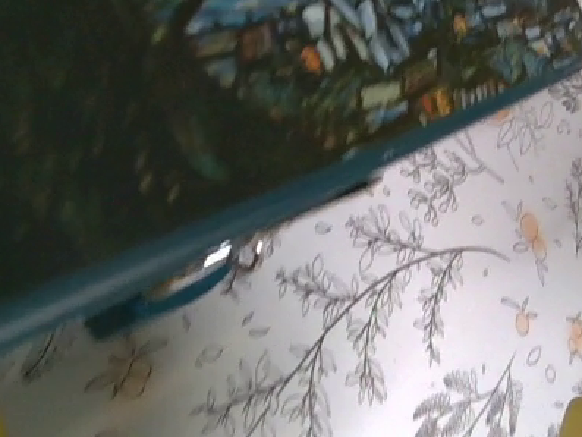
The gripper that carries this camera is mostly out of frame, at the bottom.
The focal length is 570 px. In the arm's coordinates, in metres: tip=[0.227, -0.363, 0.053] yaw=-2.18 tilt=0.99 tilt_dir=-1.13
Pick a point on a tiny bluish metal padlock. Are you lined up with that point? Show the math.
Tiny bluish metal padlock: pixel (197, 280)
Going straight down, the gripper lands at: (176, 428)
Gap right in the picture ≈ -0.011 m, ignoring height (the point only appears right of the landing spot because of the viewpoint)
Gap up in the picture ≈ 0.025 m
Picture right, in the arm's axes = (cos(yaw), sin(yaw)) = (cos(-2.18), sin(-2.18)) = (-0.572, -0.820)
Picture up, in the arm's axes = (-sin(yaw), cos(yaw)) = (0.820, -0.572)
Move = gap right * picture right + gap up * picture up = -0.011 * (-0.572, -0.820) + 0.025 * (0.820, -0.572) = (0.027, -0.005) m
Goal = tip + move = (0.227, -0.363) + (0.027, -0.005) = (0.254, -0.368) m
Length of the move = sqrt(0.027^2 + (-0.005)^2) = 0.027 m
Lined up (within 0.02 m)? 0.027 >= 0.02, so no
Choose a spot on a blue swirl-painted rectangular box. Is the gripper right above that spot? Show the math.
Blue swirl-painted rectangular box: pixel (384, 41)
Going straight down, the gripper lands at: (176, 428)
Gap right in the picture ≈ -0.011 m, ignoring height (the point only appears right of the landing spot because of the viewpoint)
Gap up in the picture ≈ 0.047 m
Picture right, in the arm's axes = (cos(yaw), sin(yaw)) = (cos(-2.18), sin(-2.18)) = (-0.572, -0.820)
Picture up, in the arm's axes = (-sin(yaw), cos(yaw)) = (0.820, -0.572)
Move = gap right * picture right + gap up * picture up = -0.011 * (-0.572, -0.820) + 0.047 * (0.820, -0.572) = (0.045, -0.018) m
Goal = tip + move = (0.227, -0.363) + (0.045, -0.018) = (0.272, -0.381) m
Length of the move = sqrt(0.045^2 + (-0.018)^2) = 0.048 m
Lined up (within 0.02 m)? 0.048 >= 0.02, so no
